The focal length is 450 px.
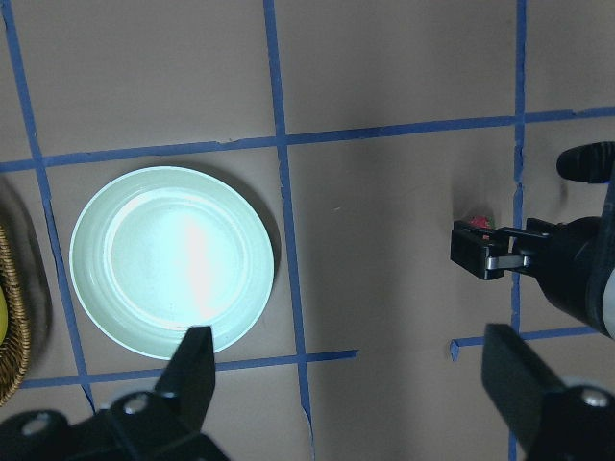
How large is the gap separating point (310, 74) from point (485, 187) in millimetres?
209

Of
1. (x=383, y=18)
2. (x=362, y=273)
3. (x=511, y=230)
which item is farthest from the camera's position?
(x=362, y=273)

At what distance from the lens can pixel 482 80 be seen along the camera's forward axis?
434 mm

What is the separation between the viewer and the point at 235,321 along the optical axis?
46.7cm

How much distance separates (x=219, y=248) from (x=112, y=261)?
10.8 centimetres

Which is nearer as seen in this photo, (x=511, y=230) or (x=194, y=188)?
(x=511, y=230)

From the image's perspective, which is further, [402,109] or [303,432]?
[303,432]

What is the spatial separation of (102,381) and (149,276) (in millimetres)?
137

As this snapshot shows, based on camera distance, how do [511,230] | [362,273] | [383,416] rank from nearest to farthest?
[511,230] < [362,273] < [383,416]

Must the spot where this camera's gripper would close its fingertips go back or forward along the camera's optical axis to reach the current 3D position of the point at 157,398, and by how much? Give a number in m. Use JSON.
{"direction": "back", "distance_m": 0.054}

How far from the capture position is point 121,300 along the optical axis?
46.1 centimetres

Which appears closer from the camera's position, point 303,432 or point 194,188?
point 194,188

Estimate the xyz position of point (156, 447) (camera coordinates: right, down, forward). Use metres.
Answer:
(-0.028, 0.039, 0.080)

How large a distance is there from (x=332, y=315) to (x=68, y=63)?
356 millimetres

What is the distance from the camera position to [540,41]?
429mm

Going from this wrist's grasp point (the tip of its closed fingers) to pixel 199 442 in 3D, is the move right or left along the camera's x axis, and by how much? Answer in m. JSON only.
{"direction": "left", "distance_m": 0.032}

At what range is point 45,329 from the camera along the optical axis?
0.473 metres

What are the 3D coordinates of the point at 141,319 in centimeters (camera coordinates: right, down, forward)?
(-18.0, 9.4, 46.7)

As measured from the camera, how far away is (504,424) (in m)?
0.523

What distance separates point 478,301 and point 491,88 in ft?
0.722

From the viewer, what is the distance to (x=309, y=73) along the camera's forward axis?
42.6cm

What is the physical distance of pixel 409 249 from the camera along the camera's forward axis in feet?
1.540

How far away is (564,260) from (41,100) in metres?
0.463

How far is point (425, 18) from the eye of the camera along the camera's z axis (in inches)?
16.52

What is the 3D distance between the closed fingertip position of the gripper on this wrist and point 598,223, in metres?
0.226

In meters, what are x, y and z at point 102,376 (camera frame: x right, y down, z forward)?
(-0.231, 0.161, 0.488)

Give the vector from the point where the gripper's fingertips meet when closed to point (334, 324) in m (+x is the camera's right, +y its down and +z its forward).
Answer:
(0.010, 0.064, 0.326)
